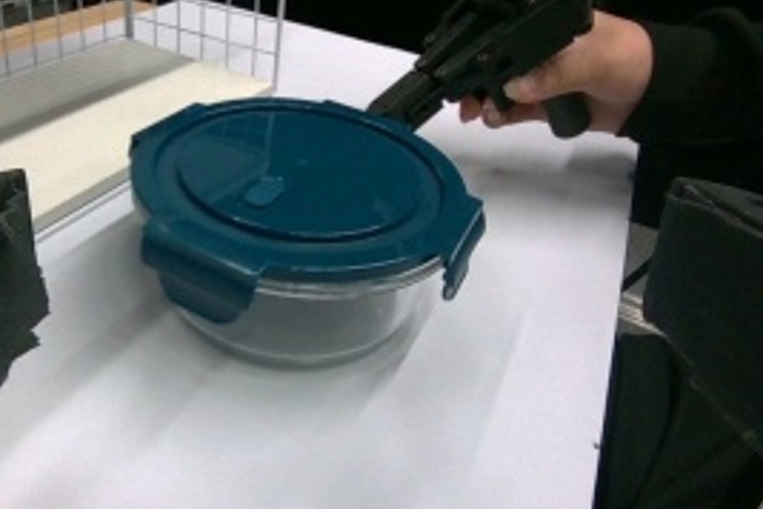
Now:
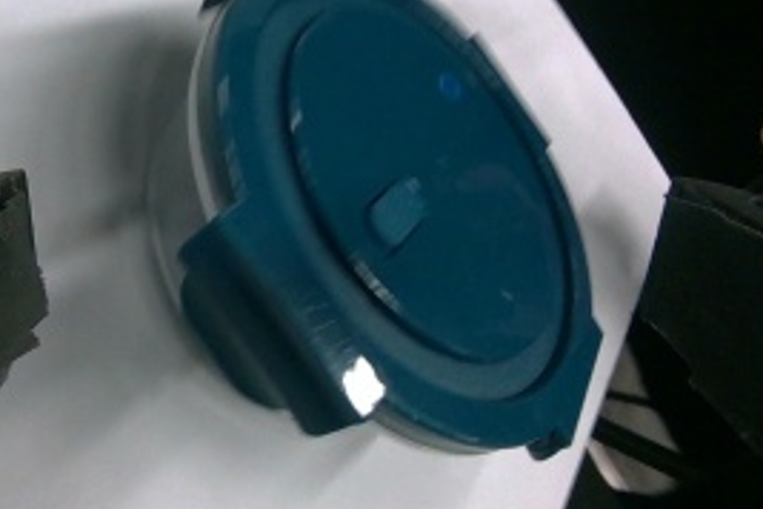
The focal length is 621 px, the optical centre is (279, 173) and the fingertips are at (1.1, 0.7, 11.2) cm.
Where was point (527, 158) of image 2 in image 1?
[372, 131]
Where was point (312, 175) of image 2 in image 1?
[201, 196]
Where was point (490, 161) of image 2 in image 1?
[340, 146]
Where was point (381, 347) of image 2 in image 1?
[266, 248]
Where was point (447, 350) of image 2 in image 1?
[325, 238]
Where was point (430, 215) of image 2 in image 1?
[292, 186]
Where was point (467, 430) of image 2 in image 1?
[342, 264]
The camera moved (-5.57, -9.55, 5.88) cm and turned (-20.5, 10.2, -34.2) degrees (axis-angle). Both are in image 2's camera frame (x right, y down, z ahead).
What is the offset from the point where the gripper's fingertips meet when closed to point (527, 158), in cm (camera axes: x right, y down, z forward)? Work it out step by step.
Match in image 1: (372, 131)
Lens distortion: small
Without the rotation = (372, 131) rotated by (20.5, -10.2, 34.2) degrees = (345, -59)
Disparity in y = -59 - 158 = -217 px
Pixels from centre = -59 - 173 = -232 px
Depth = (focal length * move down - pixels from centre * move ahead) / disparity = (621 * (-9.55) - (-232) * 5.88) / (-217) = (-5930.55 - (-1364.16)) / (-217) = -4566.39 / (-217) = 21.0 cm
Right of the camera = (x - centre x) * depth / focal length = (527 - 279) * 21.0 / 621 = 8.4 cm
Down from the camera = (y - centre y) * depth / focal length = (158 - 173) * 21.0 / 621 = -0.5 cm
Offset = (right, down, depth) - fingertips = (8.4, -0.5, 21.0) - (1.1, 0.7, 11.2) = (7.3, -1.2, 9.8) cm
Would closing now pinch that exact spot? no
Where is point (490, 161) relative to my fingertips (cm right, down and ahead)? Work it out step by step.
Match in image 1: (340, 146)
Lens distortion: small
Without the rotation = (340, 146) rotated by (20.5, -10.2, 34.2) degrees = (308, -66)
Disparity in y = -66 - 161 = -227 px
Pixels from centre = -66 - 173 = -239 px
Depth = (focal length * move down - pixels from centre * move ahead) / disparity = (621 * (-9.55) - (-239) * 5.88) / (-227) = (-5930.55 - (-1405.32)) / (-227) = -4525.23 / (-227) = 19.9 cm
Right of the camera = (x - centre x) * depth / focal length = (490 - 279) * 19.9 / 621 = 6.8 cm
Down from the camera = (y - centre y) * depth / focal length = (161 - 173) * 19.9 / 621 = -0.4 cm
Offset = (right, down, depth) - fingertips = (6.8, -0.4, 19.9) - (1.1, 0.7, 11.2) = (5.7, -1.1, 8.7) cm
Would closing now pinch that exact spot? no
